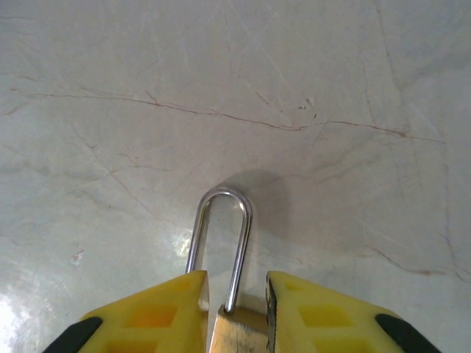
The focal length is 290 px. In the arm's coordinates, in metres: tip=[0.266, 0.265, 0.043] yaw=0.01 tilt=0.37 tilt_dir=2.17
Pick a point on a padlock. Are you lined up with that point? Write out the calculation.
Padlock: pixel (239, 332)
Going straight down, the gripper lands at: (252, 247)
Error right in the picture ≈ -0.004 m
Error up in the picture ≈ -0.033 m
Picture right, in the arm's axes = (cos(yaw), sin(yaw)) = (cos(0.01), sin(0.01)) = (1.000, 0.010)
Picture up, in the arm's axes = (-sin(yaw), cos(yaw)) = (-0.010, 1.000)
Move = error right * picture right + error up * picture up = -0.004 * (1.000, 0.010) + (-0.033) * (-0.010, 1.000) = (-0.004, -0.033) m
New position = tip + move = (0.266, 0.265) + (-0.004, -0.033) = (0.262, 0.232) m
Length of the move = sqrt((-0.004)^2 + (-0.033)^2) = 0.033 m
Lined up (within 0.02 m)? 0.033 >= 0.02, so no
